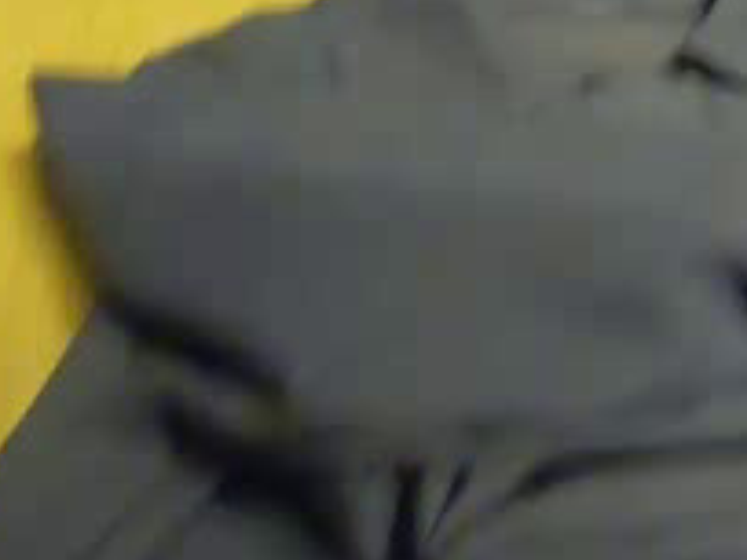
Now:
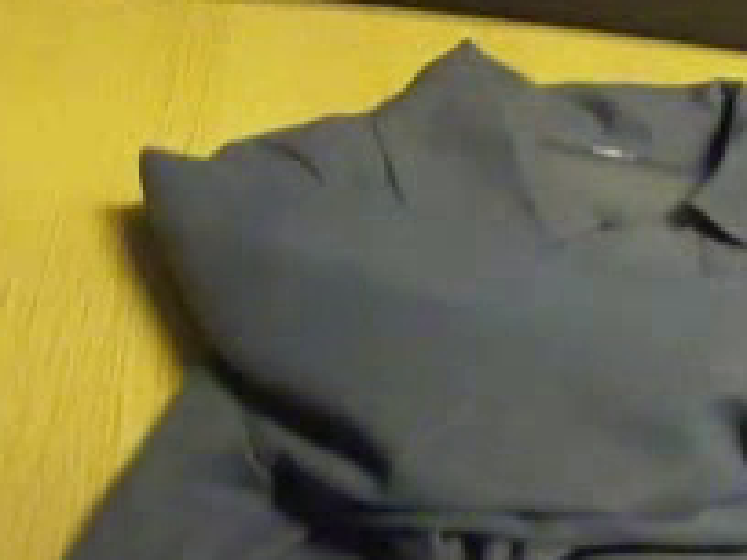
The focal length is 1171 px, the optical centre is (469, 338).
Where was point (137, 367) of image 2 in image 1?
[36, 319]
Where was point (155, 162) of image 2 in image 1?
[51, 88]
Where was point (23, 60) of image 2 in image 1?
out of view
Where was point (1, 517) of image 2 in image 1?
out of view
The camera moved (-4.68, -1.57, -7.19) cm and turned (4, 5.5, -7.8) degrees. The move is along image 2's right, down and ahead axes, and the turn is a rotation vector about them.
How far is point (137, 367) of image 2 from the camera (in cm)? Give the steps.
In image 1: (36, 319)
Lens distortion: too large to triangulate
Depth ≈ 40.2 cm
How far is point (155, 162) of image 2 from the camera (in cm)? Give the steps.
In image 1: (51, 88)
Lens distortion: too large to triangulate
Depth ≈ 44.2 cm
